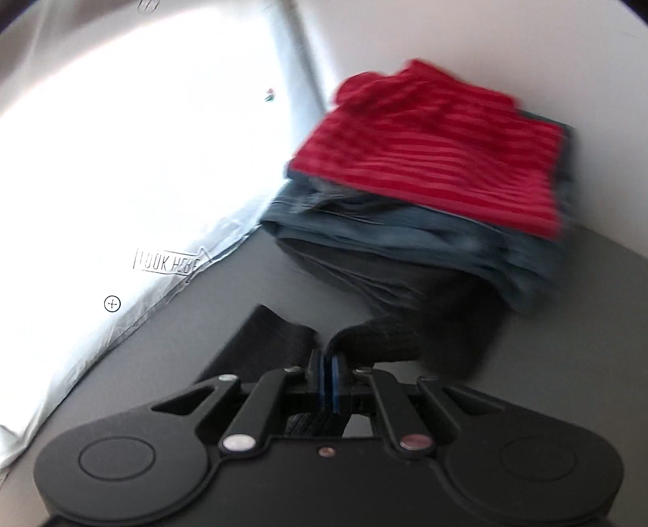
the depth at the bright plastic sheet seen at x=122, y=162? 31.5 cm
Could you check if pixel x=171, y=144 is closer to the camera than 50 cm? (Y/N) Y
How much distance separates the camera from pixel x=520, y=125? 23.9 cm
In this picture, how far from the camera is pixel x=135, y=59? 25.3 cm
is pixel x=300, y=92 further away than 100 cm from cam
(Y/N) N
